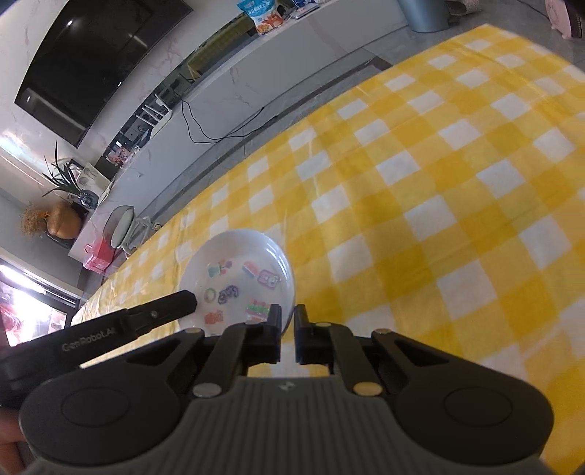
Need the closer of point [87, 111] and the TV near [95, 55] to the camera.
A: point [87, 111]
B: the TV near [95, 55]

B

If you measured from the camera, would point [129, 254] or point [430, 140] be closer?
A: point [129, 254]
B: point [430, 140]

B

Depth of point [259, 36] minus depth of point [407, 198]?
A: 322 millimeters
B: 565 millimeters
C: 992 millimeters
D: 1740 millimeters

C

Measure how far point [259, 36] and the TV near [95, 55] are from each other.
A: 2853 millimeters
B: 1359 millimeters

A

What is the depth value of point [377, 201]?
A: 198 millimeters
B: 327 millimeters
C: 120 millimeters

A

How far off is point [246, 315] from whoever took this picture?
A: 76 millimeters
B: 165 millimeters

B

